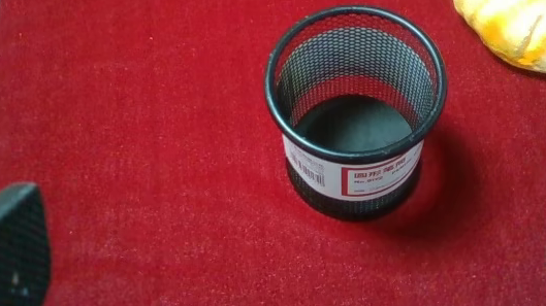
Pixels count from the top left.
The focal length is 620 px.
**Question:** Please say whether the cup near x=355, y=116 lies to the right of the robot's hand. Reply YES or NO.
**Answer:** YES

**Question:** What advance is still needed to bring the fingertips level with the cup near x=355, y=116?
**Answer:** 0.252 metres

